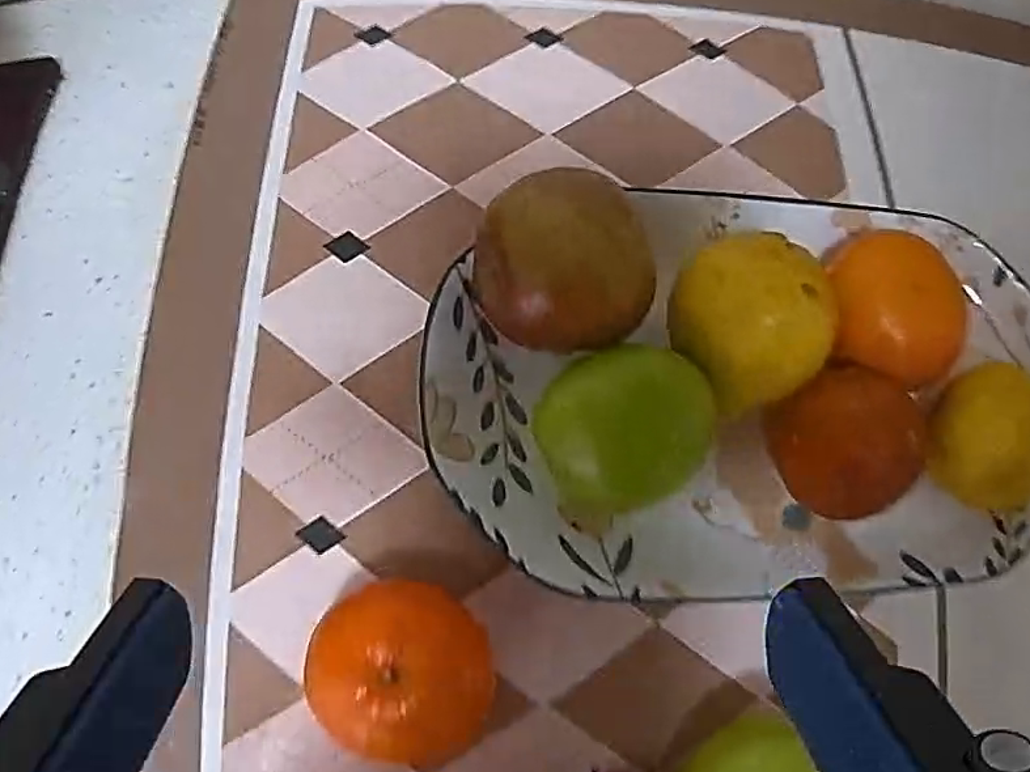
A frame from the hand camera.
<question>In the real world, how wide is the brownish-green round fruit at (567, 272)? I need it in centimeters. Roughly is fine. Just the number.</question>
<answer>6</answer>
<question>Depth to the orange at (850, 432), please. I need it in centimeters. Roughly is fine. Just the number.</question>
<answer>25</answer>
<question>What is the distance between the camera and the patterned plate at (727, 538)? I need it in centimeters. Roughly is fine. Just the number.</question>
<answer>28</answer>
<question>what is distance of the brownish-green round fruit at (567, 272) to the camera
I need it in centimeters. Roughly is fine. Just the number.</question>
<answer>25</answer>
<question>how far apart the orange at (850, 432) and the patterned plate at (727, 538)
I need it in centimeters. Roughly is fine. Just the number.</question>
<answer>6</answer>
